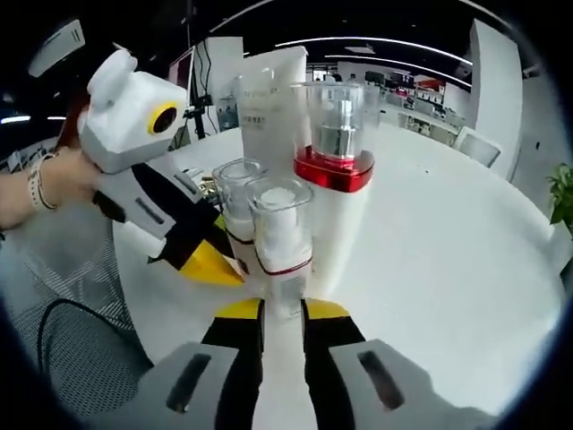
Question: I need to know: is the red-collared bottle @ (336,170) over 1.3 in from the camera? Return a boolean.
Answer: True

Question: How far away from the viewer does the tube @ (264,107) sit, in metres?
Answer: Roughly 0.098 m

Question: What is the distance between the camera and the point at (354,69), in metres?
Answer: Roughly 3.738 m

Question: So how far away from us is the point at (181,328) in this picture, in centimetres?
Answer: Roughly 13.2 cm

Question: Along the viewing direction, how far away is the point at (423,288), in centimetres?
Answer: Roughly 15.0 cm

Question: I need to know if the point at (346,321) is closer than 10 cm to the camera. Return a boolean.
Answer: True

